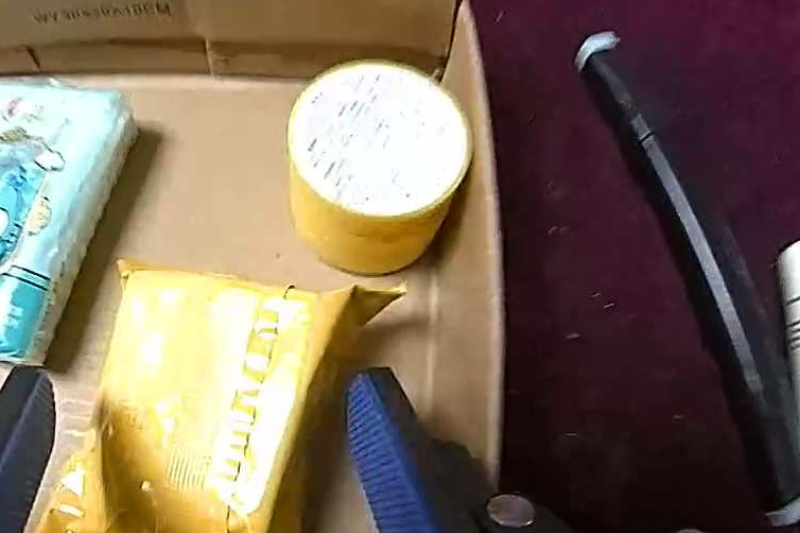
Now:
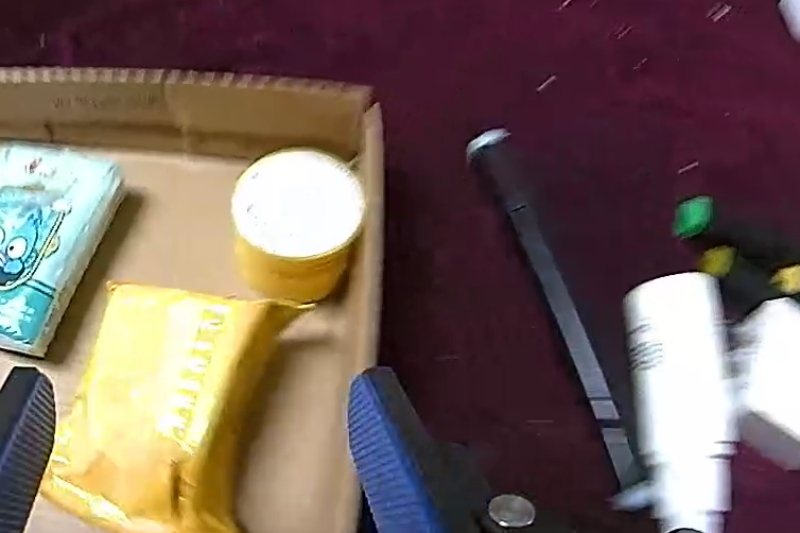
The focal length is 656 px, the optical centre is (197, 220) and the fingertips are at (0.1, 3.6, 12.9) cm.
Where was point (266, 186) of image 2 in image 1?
[333, 113]
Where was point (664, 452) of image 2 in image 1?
out of view
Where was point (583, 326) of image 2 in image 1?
[729, 293]
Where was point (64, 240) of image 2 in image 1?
[56, 207]
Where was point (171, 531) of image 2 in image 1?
out of view
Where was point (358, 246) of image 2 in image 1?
[463, 195]
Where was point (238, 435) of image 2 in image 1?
[310, 467]
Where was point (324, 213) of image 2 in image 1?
[415, 150]
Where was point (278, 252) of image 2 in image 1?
[357, 207]
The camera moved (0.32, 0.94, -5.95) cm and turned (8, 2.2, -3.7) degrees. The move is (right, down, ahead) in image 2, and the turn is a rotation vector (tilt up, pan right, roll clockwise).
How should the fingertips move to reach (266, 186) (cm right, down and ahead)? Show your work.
In image 1: (333, 113)
Lens distortion: small
Corrected for the turn = (333, 113) rotated by (-8, -2.2, 3.7) degrees = (309, 214)
Parallax in x = 309 − 266 = 43 px
Pixels from centre = 309 − 197 = 112 px
Depth = (focal length × move right − pixels from centre × move ahead) ÷ parallax = (656 × 0.32 − 112 × (-5.95)) ÷ 43 = (209.92 − (-666.4)) ÷ 43 = 876.32 ÷ 43 = 20.4 cm
Right of the camera = (x − centre x) × depth ÷ focal length = (266 − 197) × 20.4 ÷ 656 = 2.1 cm
Down from the camera = (y − centre y) × depth ÷ focal length = (186 − 220) × 20.4 ÷ 656 = -1.1 cm
Offset = (right, down, depth) − fingertips = (2.1, -1.1, 20.4) − (0.1, 3.6, 12.9) = (2.0, -4.7, 7.5) cm
Between the fingers? no
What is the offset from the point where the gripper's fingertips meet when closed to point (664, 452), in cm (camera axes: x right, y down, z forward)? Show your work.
In image 1: out of view, so can't triangulate
Estimated depth ≈ 15.0 cm
Right of the camera ≈ 14.0 cm
Down from the camera ≈ 6.9 cm
Offset = (right, down, depth) − fingertips = (14.0, 6.9, 15.0) − (0.1, 3.6, 12.9) = (13.9, 3.3, 2.1) cm
Between the fingers? no
